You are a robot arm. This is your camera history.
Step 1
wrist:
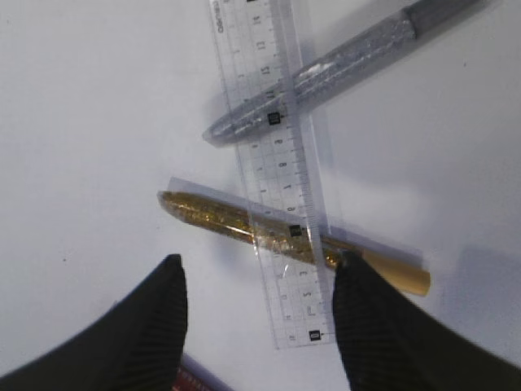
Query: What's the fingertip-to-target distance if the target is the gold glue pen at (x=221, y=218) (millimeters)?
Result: approx. 68 millimeters
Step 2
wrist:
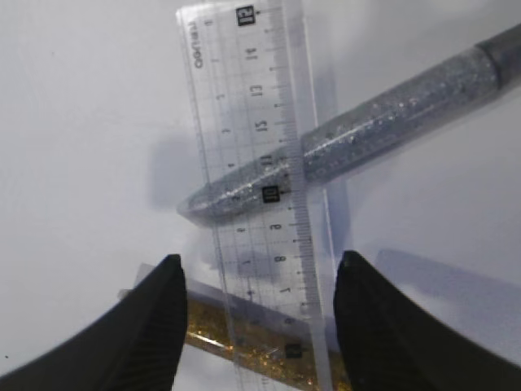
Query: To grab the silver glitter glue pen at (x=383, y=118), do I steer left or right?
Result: right
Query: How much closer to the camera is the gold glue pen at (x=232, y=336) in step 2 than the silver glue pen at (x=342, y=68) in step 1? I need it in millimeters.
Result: 38 millimeters
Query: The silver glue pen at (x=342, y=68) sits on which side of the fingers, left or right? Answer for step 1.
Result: right
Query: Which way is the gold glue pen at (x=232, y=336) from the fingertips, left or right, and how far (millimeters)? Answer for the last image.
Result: left: 9 millimeters
